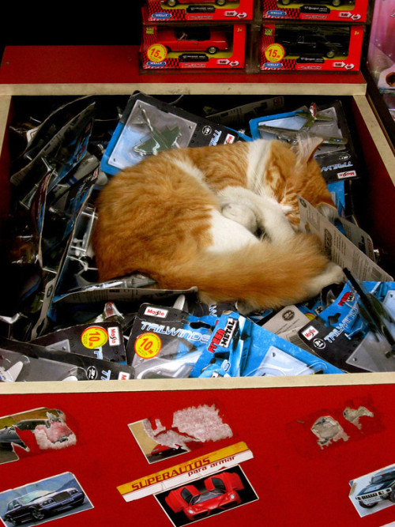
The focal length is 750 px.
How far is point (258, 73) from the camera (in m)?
0.976
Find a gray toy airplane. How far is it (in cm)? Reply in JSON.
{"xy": [304, 128], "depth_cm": 96.6}
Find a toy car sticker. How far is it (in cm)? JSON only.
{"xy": [185, 471], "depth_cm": 69.9}
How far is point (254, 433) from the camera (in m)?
0.679
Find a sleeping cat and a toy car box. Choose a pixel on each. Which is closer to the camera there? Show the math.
Sleeping cat: pixel (219, 223), depth: about 87.0 cm
Toy car box: pixel (310, 47), depth: about 95.9 cm
Depths: 87.0 < 95.9
Answer: sleeping cat
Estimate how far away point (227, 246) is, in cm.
84.9
